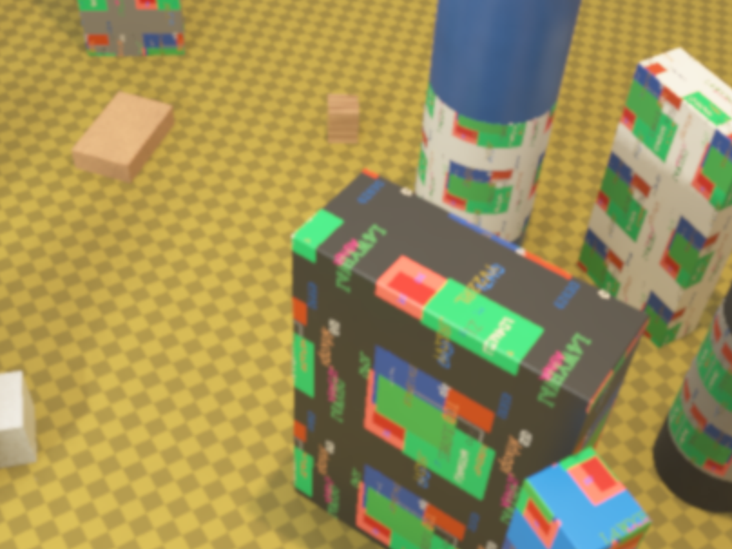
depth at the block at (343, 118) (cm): 84.5
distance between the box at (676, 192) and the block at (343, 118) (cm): 30.2
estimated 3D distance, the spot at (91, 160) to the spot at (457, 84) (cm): 32.5
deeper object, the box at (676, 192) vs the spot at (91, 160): spot at (91, 160)
